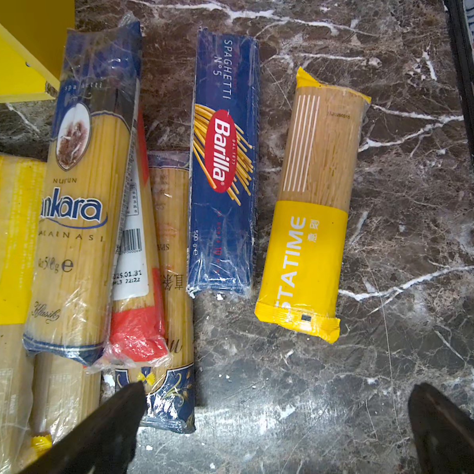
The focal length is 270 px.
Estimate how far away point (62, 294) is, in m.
0.213
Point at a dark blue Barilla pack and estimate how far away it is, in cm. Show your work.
Pixel: (228, 68)
Edge pixels: (220, 292), (227, 34)
Size in the image = √((227 − 220)² + (292 − 34)²) = 258 px
True size ≈ 26.2 cm
Distance = focal length × true size / size in the image = 270 × 26.2 / 258 = 27.4 cm
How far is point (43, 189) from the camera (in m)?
0.239
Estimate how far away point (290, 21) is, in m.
0.341
